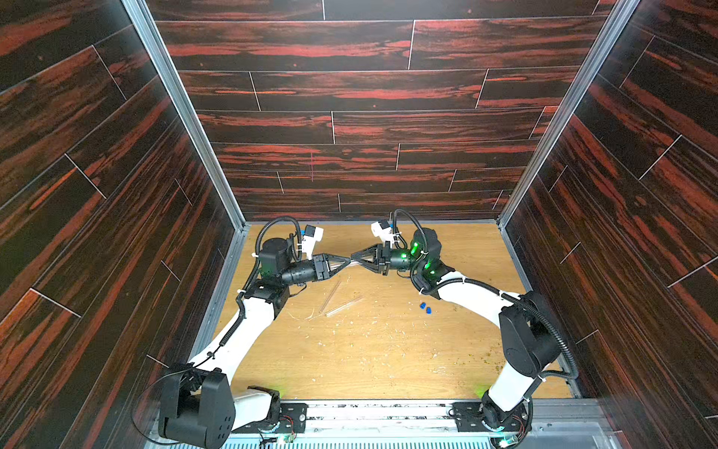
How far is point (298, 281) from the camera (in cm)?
67.1
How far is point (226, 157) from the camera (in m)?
1.00
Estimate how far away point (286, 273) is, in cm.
65.9
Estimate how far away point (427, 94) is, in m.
0.81
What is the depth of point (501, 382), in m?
0.60
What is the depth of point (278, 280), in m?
0.63
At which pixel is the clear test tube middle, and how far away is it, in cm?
(337, 286), 101.0 cm
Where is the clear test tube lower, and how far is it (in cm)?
(358, 300), 97.8 cm
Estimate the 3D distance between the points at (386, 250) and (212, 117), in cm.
71.7
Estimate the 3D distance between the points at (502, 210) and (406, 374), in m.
0.82
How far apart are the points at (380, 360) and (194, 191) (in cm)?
83.0
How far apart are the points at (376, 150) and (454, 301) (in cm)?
60.0
